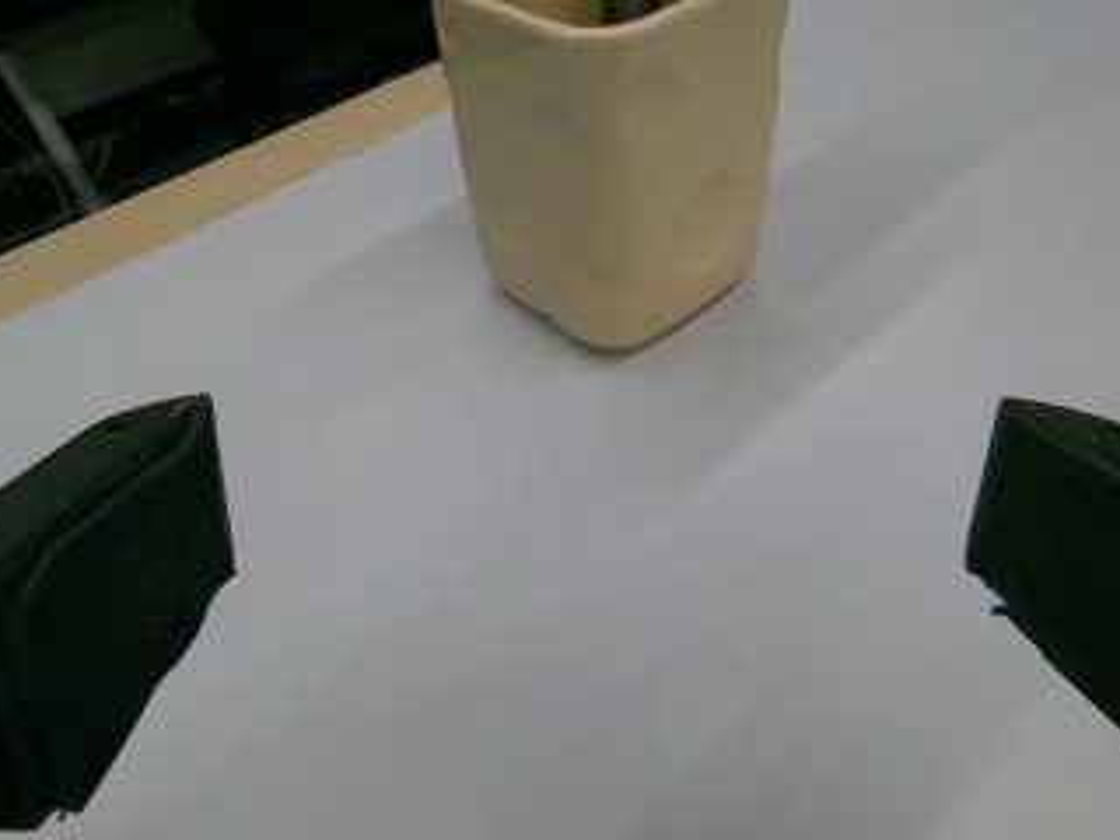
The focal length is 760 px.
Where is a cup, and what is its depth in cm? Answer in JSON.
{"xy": [617, 159], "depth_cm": 20.0}
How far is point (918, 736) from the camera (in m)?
0.170
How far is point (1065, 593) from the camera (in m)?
0.080
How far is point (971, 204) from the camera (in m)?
0.298
